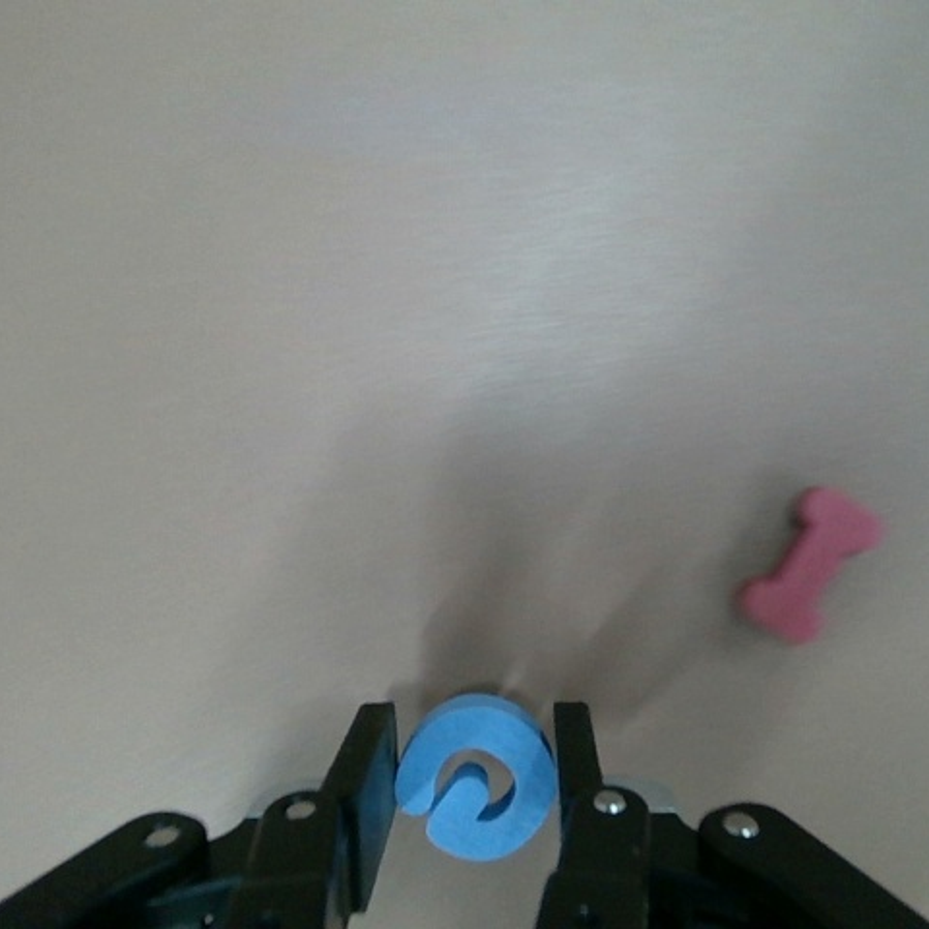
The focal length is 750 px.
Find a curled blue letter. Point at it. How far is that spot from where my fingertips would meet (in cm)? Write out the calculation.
Where the fingertips would meet: pixel (473, 740), depth ≈ 16.4 cm
Curled blue letter: pixel (475, 775), depth ≈ 14.7 cm
Forward = object depth − fingertip depth = 14.7 − 16.4 = -1.7 cm
Right of the fingertips ≈ 0.1 cm
Down from the fingertips ≈ 0.1 cm
Total distance = √(forward² + right² + down²) = √((-1.7)² + 0.1² + 0.1²) = 1.7 cm
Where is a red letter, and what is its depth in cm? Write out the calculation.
Location: (808, 564)
Edges: (770, 630), (853, 499)
Apparent size = √((853 − 770)² + (630 − 499)²) = 155 px
Actual size ≈ 3.2 cm
Distance = focal length × actual size / apparent size = 750 × 3.2 / 155 = 15.5 cm
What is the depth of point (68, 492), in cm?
17.0
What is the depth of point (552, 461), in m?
0.164
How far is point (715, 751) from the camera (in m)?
0.165
